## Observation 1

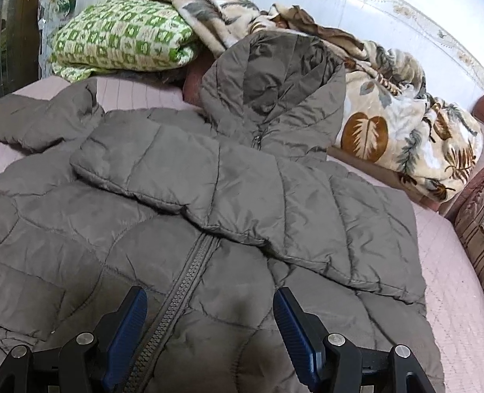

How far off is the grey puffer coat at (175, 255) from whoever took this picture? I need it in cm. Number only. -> 16.8
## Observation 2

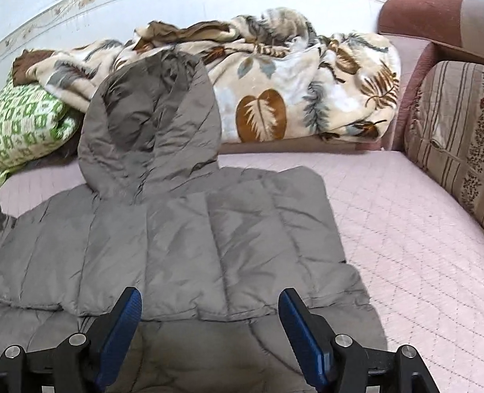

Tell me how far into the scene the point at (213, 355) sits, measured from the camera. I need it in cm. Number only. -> 14.8
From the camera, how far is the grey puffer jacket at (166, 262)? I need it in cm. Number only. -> 21.3
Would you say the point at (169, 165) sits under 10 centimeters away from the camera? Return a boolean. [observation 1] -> false
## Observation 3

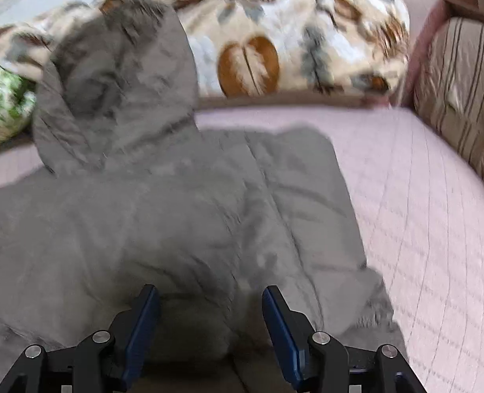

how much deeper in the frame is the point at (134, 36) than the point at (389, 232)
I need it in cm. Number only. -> 8.7
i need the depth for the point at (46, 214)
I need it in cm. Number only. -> 15.5
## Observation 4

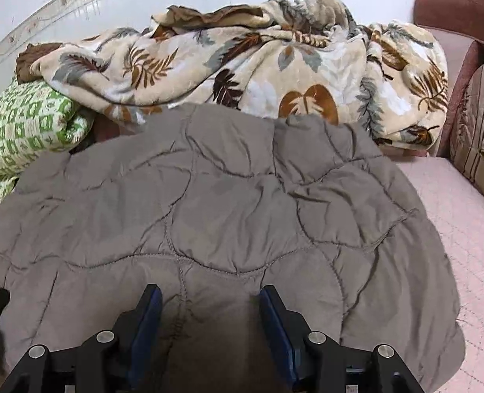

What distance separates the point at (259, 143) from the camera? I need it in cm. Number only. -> 23.0
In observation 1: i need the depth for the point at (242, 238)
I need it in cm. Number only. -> 19.6
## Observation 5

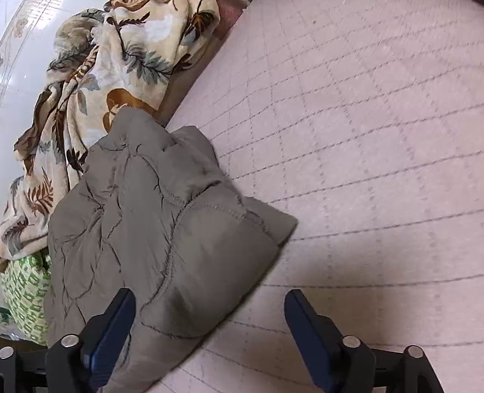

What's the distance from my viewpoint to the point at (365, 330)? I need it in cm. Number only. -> 11.1
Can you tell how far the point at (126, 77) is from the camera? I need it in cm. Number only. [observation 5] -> 38.2
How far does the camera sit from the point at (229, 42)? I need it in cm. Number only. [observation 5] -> 40.1
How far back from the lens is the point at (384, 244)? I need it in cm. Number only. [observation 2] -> 28.2
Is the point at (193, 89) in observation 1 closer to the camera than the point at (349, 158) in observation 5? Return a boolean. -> false
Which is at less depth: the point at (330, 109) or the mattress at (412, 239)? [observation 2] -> mattress at (412, 239)
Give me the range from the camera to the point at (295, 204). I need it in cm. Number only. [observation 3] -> 16.9
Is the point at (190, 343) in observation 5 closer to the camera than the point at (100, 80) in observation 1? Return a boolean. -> true
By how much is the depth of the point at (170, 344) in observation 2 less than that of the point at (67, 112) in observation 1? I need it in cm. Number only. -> 9.8
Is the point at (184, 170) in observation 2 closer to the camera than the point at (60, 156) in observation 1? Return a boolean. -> false
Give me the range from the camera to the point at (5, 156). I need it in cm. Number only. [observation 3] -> 37.8
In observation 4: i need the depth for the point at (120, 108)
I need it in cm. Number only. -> 39.1
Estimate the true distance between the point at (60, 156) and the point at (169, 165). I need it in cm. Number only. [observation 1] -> 13.6
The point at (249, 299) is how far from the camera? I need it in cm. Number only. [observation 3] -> 12.9
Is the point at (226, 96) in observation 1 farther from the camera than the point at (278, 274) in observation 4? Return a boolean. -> true
